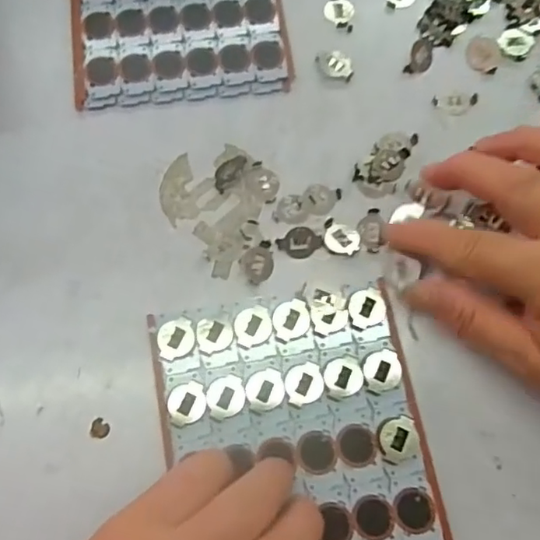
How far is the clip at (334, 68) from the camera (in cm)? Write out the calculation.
Endpoints: (317, 66), (352, 66)
Actual span ≈ 2.0 cm
Apparent span = 352 - 317 = 35 px
Focal length ≈ 540 px
Distance from the camera = focal length × actual span / apparent span = 540 × 2.0 / 35 = 30.9 cm
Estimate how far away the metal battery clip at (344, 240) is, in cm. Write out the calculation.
Endpoints: (322, 239), (360, 238)
Actual span ≈ 1.9 cm
Apparent span = √((360 - 322)² + (239 - 238)²) = 38 px
Distance from the camera = focal length × actual span / apparent span = 540 × 1.9 / 38 = 27.0 cm
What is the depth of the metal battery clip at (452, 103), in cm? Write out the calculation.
Endpoints: (431, 102), (477, 102)
Actual span ≈ 2.5 cm
Apparent span = 477 - 431 = 46 px
Distance from the camera = focal length × actual span / apparent span = 540 × 2.5 / 46 = 29.3 cm
